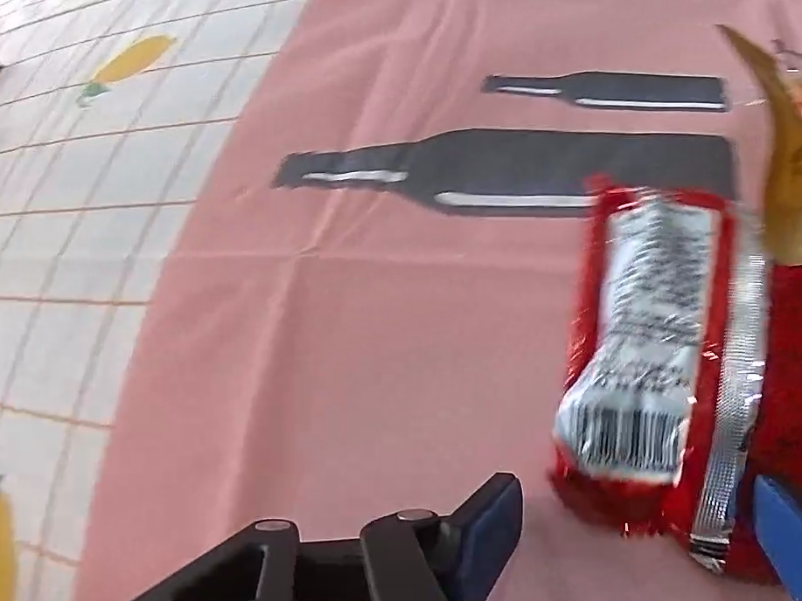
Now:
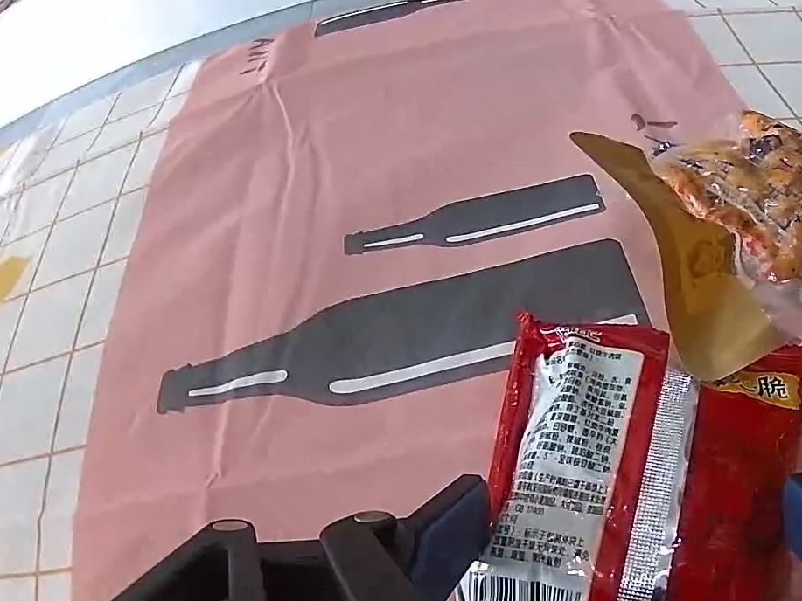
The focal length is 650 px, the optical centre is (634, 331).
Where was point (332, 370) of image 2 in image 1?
[442, 183]
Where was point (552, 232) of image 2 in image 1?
[673, 118]
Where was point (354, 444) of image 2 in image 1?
[447, 247]
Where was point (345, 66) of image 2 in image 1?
out of view
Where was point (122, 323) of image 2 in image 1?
[257, 106]
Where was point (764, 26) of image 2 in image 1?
out of view
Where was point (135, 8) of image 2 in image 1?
out of view
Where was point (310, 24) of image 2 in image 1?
out of view
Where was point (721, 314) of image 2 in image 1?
out of view
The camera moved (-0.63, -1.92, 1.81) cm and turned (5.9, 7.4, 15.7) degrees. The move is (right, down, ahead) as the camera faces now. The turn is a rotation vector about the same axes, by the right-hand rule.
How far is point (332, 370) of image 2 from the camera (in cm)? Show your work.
Match in image 1: (442, 183)
Lens distortion: too large to triangulate
Depth ≈ 19.2 cm
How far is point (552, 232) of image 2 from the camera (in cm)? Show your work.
Match in image 1: (673, 118)
Lens distortion: too large to triangulate
Depth ≈ 23.1 cm
